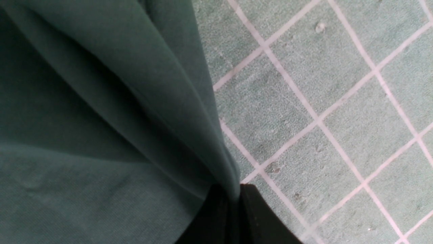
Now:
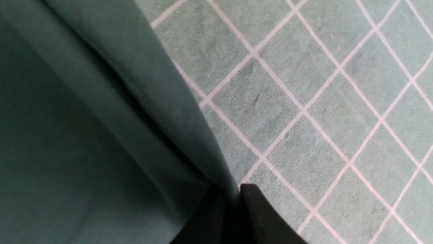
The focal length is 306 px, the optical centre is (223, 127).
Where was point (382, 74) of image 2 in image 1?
out of view
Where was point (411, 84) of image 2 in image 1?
out of view
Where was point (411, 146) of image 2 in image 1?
out of view
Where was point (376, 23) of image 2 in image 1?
out of view
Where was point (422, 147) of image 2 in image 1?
out of view
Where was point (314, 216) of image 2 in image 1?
[418, 141]
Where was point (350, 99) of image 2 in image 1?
out of view
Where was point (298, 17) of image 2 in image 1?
out of view
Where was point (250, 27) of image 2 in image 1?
out of view
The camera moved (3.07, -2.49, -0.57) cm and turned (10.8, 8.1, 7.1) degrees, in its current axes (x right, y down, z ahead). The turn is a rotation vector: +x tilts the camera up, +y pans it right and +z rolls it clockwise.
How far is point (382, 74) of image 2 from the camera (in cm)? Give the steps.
In image 1: out of view, so can't triangulate
Estimated depth ~ 20.9 cm
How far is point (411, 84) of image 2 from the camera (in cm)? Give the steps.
In image 1: out of view, so can't triangulate
Estimated depth ~ 21.8 cm
